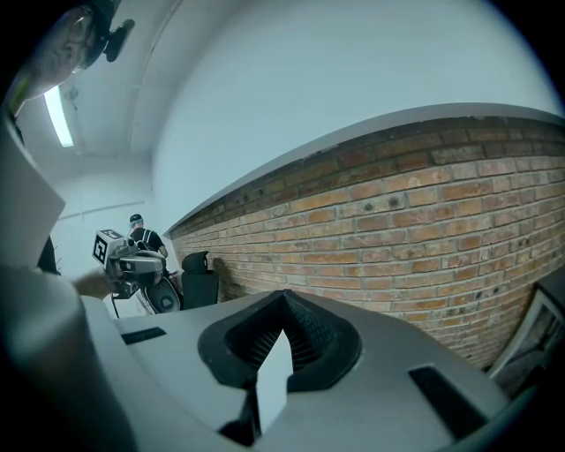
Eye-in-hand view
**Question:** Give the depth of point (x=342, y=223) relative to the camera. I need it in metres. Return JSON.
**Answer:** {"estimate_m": 0.473}

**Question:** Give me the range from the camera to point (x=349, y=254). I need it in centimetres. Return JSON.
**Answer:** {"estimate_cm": 47.9}

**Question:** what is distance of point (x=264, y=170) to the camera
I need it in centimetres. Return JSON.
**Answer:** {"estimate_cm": 51.6}

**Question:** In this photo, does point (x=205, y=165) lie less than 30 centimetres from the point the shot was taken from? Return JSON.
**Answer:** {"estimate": false}

